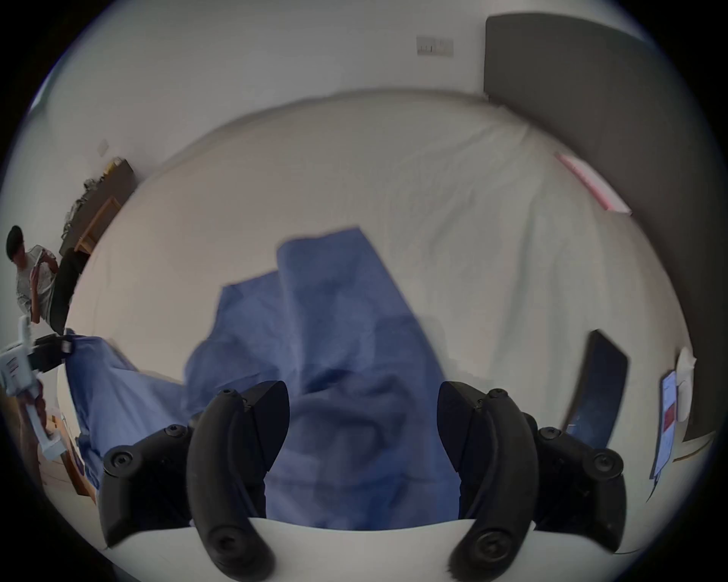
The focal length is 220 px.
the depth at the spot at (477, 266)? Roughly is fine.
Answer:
It's 18 centimetres away.
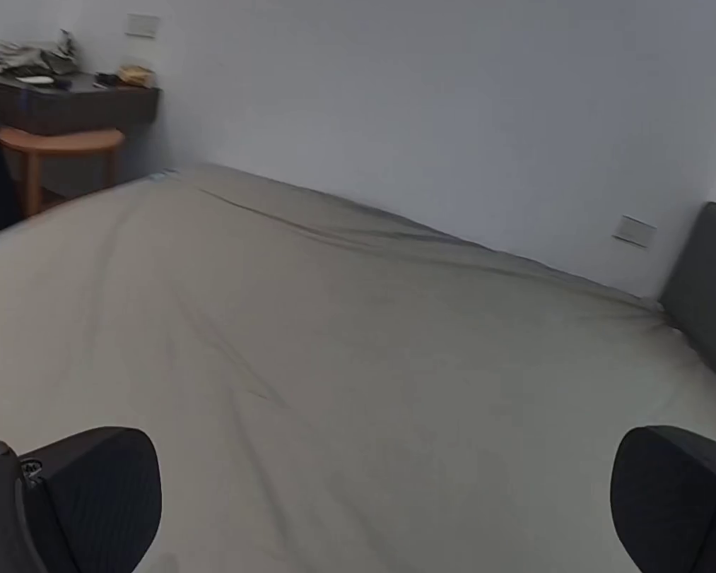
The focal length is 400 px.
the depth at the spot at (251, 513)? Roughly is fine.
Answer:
It's 40 centimetres away.
